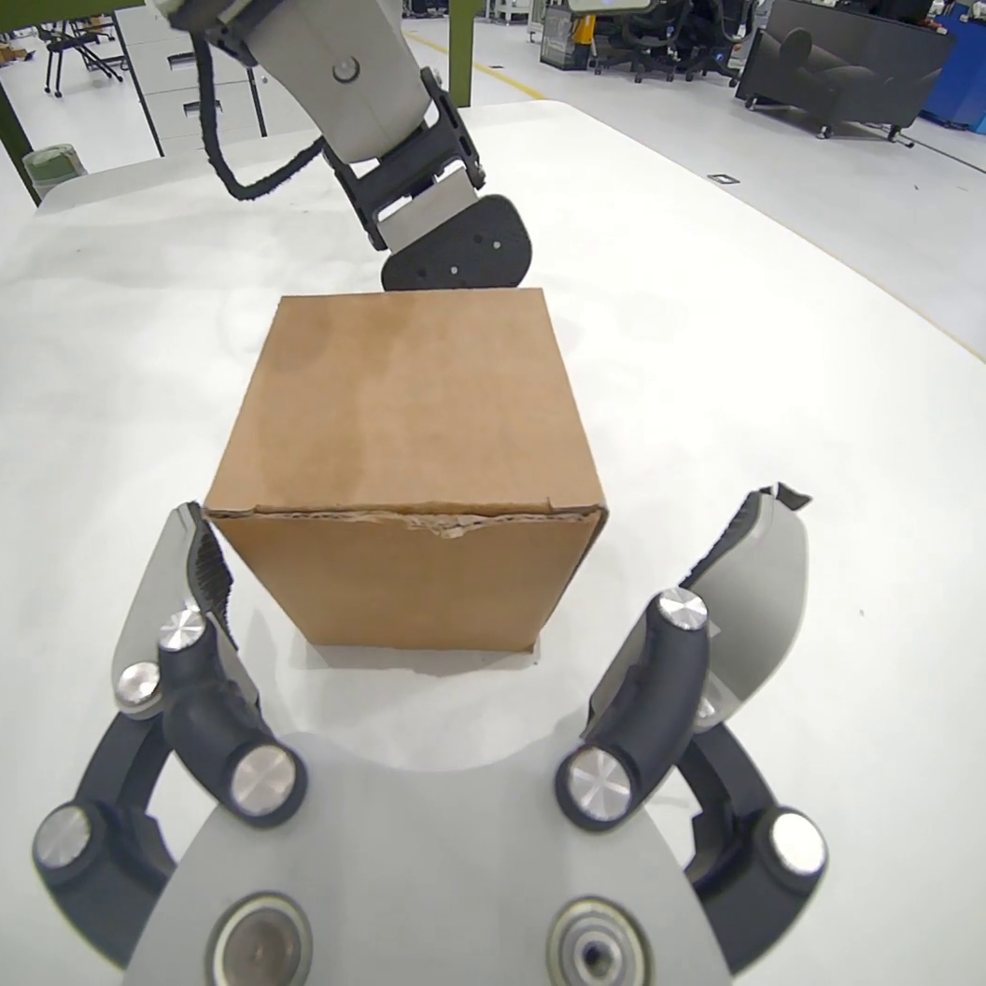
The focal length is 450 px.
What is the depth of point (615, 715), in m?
0.063
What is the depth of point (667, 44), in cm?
334.4
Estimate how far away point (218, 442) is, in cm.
21.4
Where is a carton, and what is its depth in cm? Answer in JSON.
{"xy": [408, 429], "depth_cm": 9.4}
